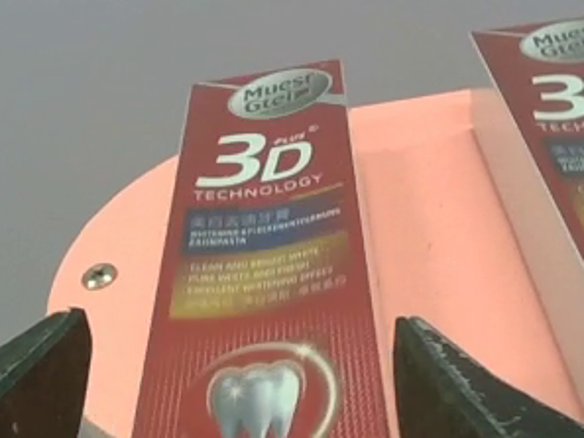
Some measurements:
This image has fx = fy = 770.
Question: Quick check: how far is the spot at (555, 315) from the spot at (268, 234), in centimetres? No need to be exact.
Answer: I get 8 cm.

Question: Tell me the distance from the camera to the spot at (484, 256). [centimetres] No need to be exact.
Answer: Maybe 25 cm.

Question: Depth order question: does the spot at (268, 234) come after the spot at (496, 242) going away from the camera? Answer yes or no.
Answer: No

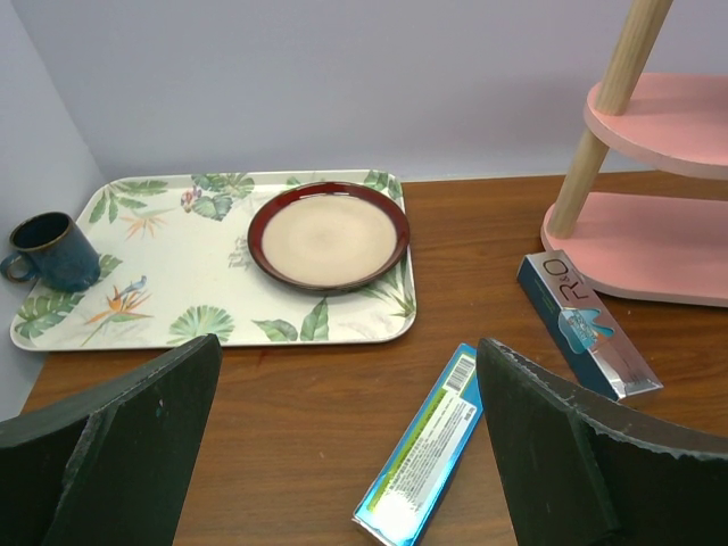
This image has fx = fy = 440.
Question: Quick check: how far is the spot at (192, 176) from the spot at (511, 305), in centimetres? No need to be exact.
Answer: I get 50 cm.

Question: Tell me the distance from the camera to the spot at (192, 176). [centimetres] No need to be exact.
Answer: Maybe 67 cm.

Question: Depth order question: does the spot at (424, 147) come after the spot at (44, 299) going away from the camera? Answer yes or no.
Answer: Yes

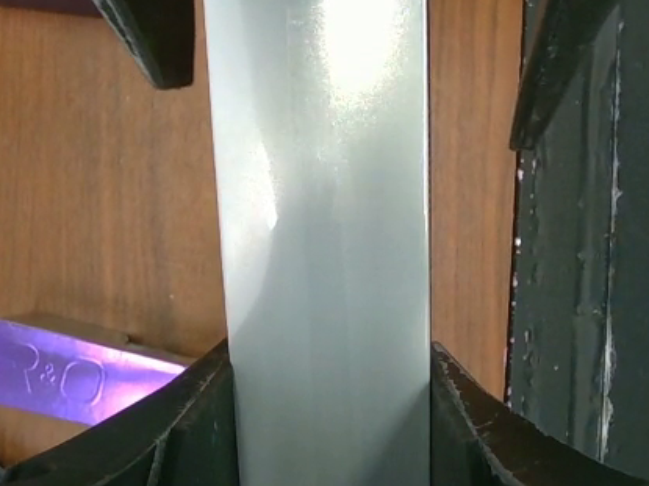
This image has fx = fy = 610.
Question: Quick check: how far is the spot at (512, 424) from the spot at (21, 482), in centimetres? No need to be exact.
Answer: I get 6 cm.

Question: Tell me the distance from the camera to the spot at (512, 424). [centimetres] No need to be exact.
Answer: Maybe 9 cm.

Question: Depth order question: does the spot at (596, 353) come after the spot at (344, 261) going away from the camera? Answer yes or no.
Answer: Yes

